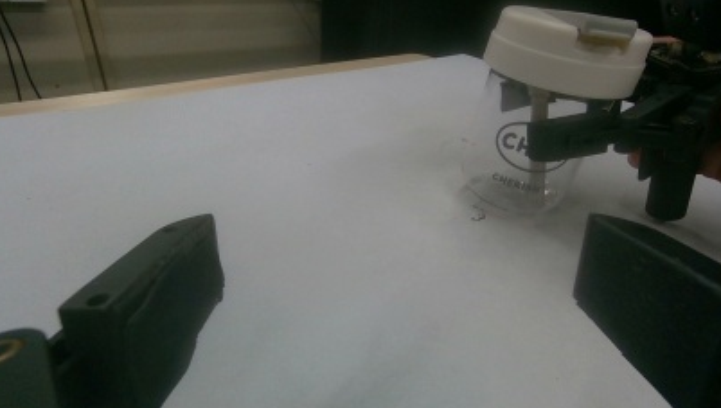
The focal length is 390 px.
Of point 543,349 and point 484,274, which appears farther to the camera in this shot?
point 484,274

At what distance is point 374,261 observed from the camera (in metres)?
0.22

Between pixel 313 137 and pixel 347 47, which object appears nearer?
pixel 313 137

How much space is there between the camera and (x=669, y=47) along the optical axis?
229 mm

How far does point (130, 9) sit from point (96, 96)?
1.11 meters

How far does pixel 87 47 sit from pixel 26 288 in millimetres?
1358

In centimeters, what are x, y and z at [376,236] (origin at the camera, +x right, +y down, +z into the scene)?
(1.0, 1.9, 23.5)

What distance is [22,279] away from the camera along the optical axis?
18.1cm

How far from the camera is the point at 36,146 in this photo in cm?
28.3

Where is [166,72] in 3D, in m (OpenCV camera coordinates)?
(-0.730, -0.493, 1.453)

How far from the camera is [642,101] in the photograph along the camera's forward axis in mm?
206

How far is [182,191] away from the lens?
0.835 ft

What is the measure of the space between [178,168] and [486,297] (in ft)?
0.73

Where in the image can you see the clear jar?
[522,173]

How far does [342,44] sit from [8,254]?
4.993ft

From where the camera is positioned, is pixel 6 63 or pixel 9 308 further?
pixel 6 63

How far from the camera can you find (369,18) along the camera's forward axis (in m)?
1.35

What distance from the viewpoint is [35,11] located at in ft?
3.55
